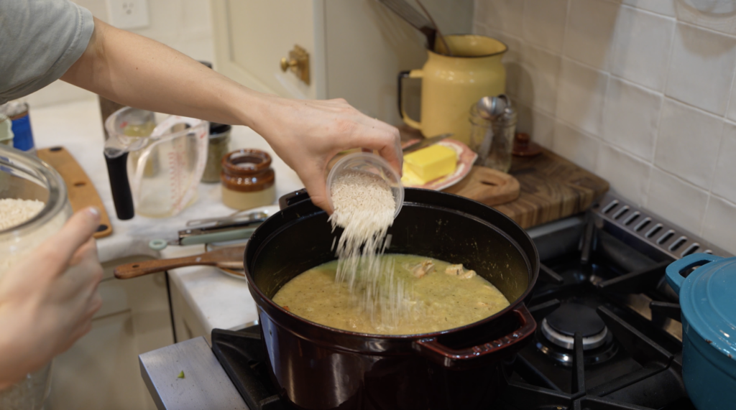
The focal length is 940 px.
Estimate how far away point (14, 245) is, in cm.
89.5
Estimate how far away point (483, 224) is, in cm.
121.5
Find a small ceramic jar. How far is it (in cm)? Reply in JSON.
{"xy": [247, 179], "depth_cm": 149.2}
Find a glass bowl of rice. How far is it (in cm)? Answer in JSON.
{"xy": [370, 168], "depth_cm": 121.5}
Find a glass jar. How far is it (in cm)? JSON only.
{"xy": [497, 136], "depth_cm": 154.1}
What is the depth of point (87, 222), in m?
0.901
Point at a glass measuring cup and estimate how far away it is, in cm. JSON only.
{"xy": [154, 162], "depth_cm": 149.9}
